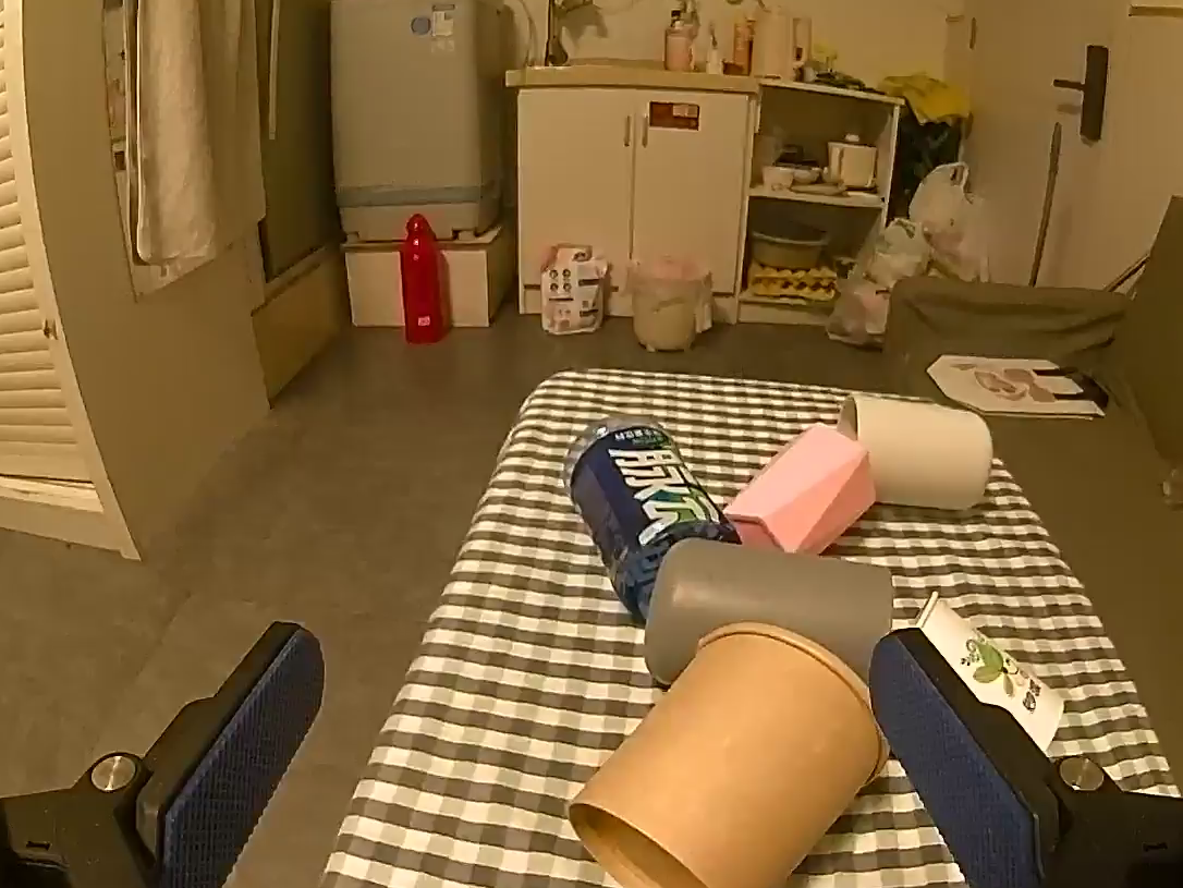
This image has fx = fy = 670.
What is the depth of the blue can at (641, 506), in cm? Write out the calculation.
Real size ≈ 6.0 cm
Endpoints: (593, 542), (689, 473)
Apparent size = √((689 - 593)² + (542 - 473)²) = 118 px
Depth = focal length · real size / apparent size = 670 · 6.0 / 118 = 34.1 cm
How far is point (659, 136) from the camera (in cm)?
186.8
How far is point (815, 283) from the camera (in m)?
2.115
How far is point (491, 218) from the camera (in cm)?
202.1
